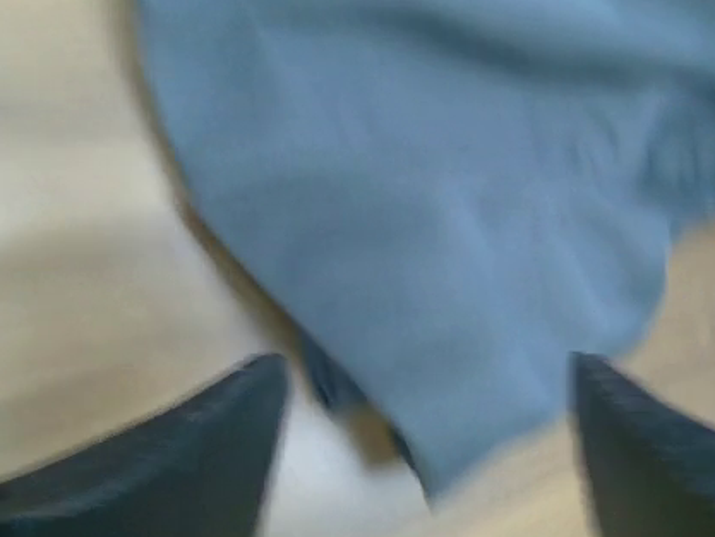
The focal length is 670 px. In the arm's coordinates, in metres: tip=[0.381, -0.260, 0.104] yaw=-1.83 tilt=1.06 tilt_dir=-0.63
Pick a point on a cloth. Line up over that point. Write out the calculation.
Cloth: pixel (451, 120)
Where the gripper would land: (295, 357)
Offset right in the image ≈ 0.056 m
Offset up in the image ≈ 0.087 m
Image right, in the arm's axes = (cos(yaw), sin(yaw)) = (cos(-1.83), sin(-1.83)) = (-0.256, -0.967)
Image up, in the arm's axes = (-sin(yaw), cos(yaw)) = (0.967, -0.256)
Move = offset right × image right + offset up × image up = 0.056 × (-0.256, -0.967) + 0.087 × (0.967, -0.256) = (0.070, -0.076) m
Goal = tip + move = (0.381, -0.260) + (0.070, -0.076) = (0.451, -0.336) m
Distance to move = √(0.070² + (-0.076)²) = 0.103 m
Already lined up (within 0.02 m)? 0.103 ≥ 0.02, so no
